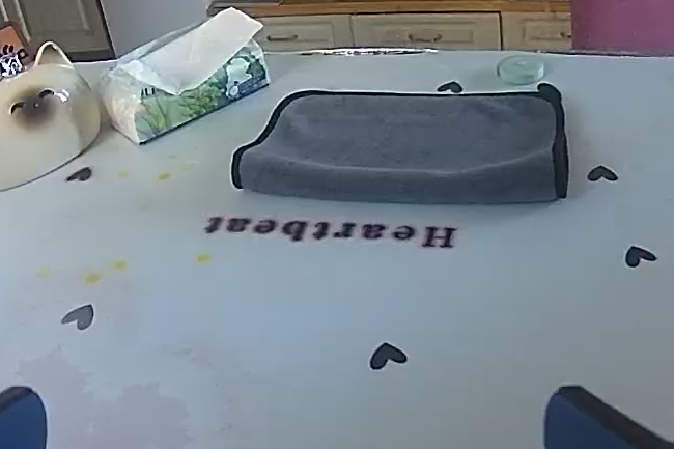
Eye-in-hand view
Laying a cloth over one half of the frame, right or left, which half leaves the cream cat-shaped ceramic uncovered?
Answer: Right
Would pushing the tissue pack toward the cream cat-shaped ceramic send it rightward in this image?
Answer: No
